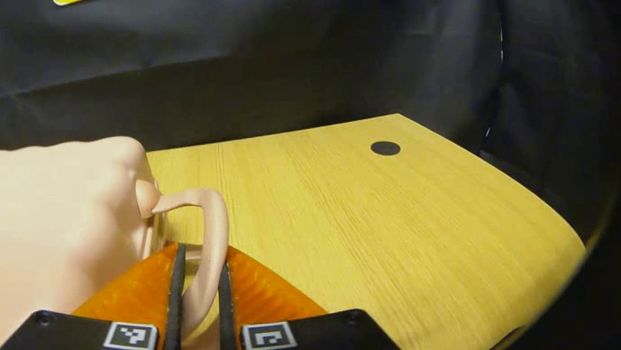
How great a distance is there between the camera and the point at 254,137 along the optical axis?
0.535 m

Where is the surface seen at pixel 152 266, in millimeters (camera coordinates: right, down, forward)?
(-66, 50, 109)

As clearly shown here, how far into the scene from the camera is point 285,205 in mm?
367

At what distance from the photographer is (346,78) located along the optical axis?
550mm

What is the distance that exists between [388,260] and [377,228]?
5.5 cm

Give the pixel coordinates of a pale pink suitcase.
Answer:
(11,240)

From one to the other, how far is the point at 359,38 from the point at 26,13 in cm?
65.7

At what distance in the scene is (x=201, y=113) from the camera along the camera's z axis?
48.2cm

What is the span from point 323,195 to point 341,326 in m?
0.309

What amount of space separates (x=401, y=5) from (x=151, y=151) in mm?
635

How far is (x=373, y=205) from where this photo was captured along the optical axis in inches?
14.50

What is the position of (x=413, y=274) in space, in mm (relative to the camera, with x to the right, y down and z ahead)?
(110, 113, 258)

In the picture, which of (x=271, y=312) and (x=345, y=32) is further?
(x=345, y=32)

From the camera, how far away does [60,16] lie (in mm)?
270

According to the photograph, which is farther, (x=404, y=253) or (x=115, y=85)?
(x=115, y=85)

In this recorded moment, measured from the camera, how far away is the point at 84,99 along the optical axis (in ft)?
1.229

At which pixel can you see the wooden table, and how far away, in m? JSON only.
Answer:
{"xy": [353, 231], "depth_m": 0.326}

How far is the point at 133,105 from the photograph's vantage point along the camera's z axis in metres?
0.421
